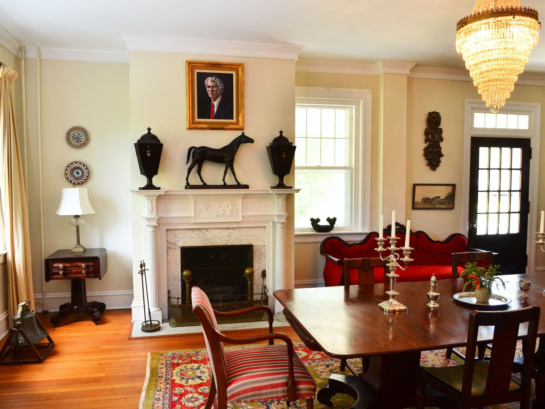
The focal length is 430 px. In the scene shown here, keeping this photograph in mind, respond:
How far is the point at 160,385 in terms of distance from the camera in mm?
3028

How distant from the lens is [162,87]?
431 cm

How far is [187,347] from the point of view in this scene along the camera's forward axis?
3739 millimetres

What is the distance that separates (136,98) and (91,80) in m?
0.81

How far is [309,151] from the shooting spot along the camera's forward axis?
527 cm

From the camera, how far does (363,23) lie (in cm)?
390

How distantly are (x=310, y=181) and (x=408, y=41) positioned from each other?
1892mm

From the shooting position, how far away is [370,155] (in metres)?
5.32

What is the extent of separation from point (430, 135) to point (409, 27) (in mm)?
1831

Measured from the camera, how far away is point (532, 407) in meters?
2.55

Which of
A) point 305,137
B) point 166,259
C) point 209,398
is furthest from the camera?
point 305,137

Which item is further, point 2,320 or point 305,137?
point 305,137

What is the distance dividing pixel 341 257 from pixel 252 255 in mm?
1116

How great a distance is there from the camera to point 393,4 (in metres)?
3.44

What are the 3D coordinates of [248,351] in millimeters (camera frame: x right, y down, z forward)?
(-138, 834, 2452)

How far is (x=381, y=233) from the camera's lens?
2425 millimetres

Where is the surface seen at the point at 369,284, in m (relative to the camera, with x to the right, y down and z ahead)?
(0.70, 0.57, 3.07)

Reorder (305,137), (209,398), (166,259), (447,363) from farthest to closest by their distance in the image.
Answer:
(305,137)
(166,259)
(447,363)
(209,398)

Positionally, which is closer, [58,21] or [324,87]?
[58,21]

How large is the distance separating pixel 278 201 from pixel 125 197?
1.73m

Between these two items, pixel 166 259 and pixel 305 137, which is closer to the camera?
pixel 166 259

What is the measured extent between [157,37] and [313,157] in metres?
2.21

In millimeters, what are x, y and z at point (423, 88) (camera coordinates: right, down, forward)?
(1915, -1475, 5453)
